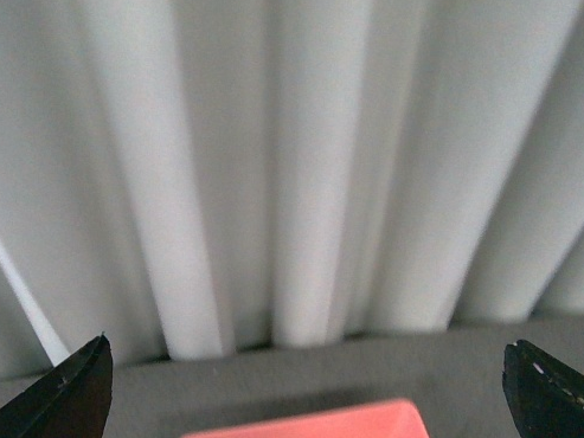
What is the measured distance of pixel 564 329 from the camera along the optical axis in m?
0.679

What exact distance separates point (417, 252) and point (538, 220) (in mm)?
143

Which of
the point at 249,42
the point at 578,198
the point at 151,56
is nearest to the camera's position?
the point at 151,56

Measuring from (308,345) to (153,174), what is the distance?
34.1 cm

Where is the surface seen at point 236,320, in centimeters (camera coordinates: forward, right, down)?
(62.0, -7.4, 13.5)

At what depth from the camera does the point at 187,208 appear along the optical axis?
447mm

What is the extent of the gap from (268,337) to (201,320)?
0.143 m

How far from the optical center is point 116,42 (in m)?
0.358

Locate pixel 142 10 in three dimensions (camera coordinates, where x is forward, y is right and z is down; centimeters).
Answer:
(33.3, -10.5, -14.7)

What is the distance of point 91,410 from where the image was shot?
0.282 ft

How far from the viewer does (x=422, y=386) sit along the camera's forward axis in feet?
1.982

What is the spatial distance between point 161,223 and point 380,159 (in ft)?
0.755

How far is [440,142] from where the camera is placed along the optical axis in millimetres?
475

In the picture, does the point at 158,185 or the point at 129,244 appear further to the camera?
the point at 129,244

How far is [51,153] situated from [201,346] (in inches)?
12.40

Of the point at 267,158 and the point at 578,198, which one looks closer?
the point at 267,158

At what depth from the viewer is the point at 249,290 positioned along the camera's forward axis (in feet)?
1.966

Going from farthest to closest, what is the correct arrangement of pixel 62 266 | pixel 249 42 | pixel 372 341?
1. pixel 372 341
2. pixel 62 266
3. pixel 249 42

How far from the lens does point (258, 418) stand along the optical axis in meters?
0.562

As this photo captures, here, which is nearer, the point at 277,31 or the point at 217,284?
the point at 277,31

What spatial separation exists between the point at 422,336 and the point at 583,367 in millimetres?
206

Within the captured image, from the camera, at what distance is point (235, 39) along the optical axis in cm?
38.5

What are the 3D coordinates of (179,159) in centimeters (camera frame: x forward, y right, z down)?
(40.9, -9.8, -5.2)
